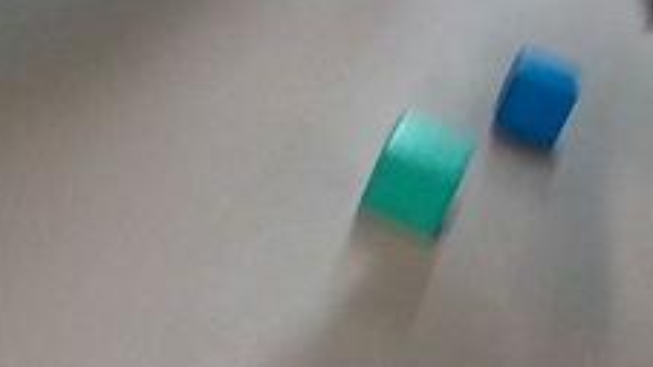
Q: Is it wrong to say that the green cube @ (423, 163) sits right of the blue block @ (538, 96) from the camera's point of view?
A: Yes
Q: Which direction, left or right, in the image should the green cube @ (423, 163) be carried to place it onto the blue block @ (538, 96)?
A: Right
